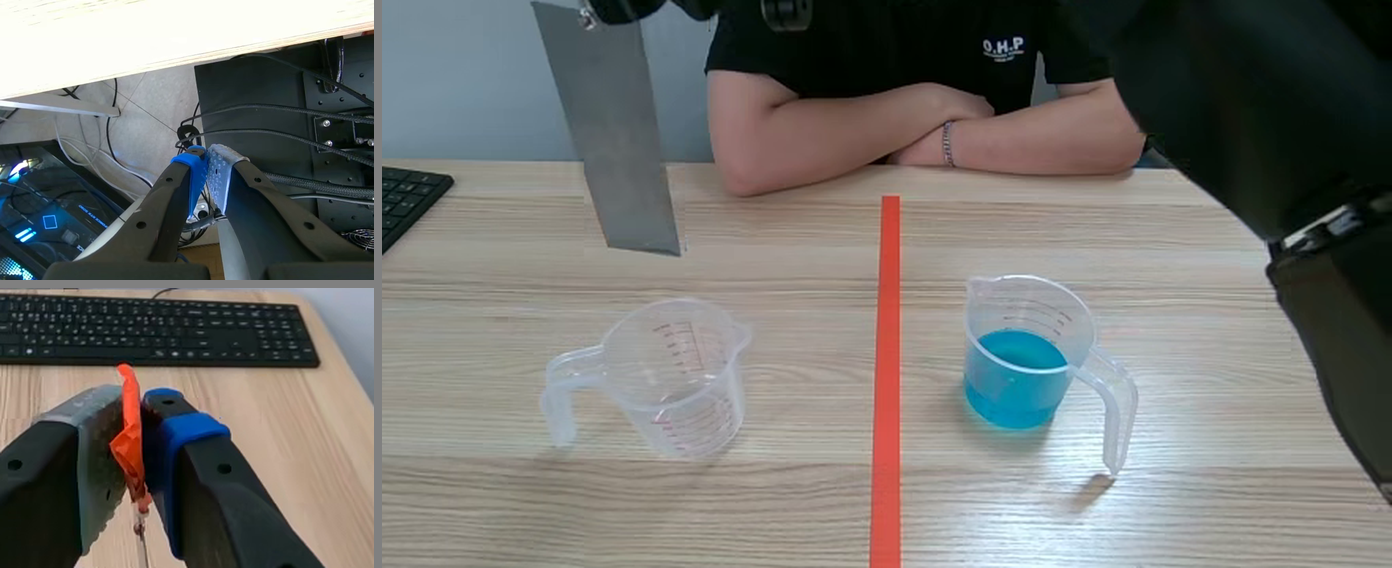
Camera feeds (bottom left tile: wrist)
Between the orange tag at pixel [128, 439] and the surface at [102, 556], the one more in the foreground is the orange tag at pixel [128, 439].
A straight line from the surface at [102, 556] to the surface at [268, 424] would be 24.3 centimetres long.
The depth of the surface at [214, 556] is 8.2 centimetres.
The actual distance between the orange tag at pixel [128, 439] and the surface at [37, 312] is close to 56.0 centimetres.
